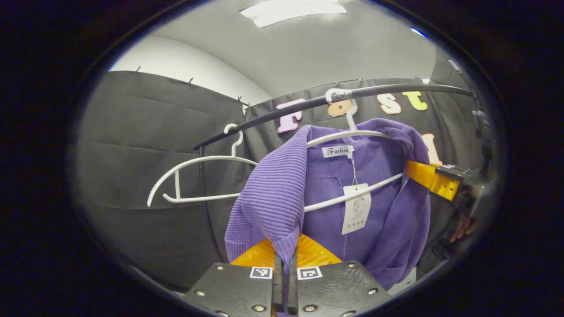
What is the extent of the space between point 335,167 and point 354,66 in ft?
8.66

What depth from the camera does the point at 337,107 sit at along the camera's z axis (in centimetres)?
94.0

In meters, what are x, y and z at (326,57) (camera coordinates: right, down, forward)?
(0.717, -1.860, 1.594)

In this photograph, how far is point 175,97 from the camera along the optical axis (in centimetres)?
74.9

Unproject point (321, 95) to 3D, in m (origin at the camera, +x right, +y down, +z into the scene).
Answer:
(0.326, -0.598, 1.006)

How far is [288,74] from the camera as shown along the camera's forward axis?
2.07 metres

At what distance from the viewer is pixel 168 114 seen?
27.83 inches

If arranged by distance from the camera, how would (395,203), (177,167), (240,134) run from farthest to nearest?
(240,134) > (177,167) > (395,203)

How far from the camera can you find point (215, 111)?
107.3cm

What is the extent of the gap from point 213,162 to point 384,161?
3.412ft

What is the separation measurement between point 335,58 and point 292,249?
2601 mm

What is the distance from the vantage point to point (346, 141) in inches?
7.80

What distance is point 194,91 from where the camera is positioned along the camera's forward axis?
2.943 ft

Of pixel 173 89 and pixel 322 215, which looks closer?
pixel 322 215

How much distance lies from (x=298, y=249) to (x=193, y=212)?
0.94m

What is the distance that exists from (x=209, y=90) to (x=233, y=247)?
1.39 meters

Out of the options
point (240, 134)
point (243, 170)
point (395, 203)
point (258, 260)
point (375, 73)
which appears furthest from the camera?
point (375, 73)

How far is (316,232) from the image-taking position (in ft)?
0.56

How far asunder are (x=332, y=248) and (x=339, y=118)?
38.01 inches

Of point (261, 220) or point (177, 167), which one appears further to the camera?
point (177, 167)

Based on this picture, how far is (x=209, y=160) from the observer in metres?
0.95

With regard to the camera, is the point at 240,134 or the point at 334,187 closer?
the point at 334,187

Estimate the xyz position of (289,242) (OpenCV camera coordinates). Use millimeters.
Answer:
(6, 74, 94)
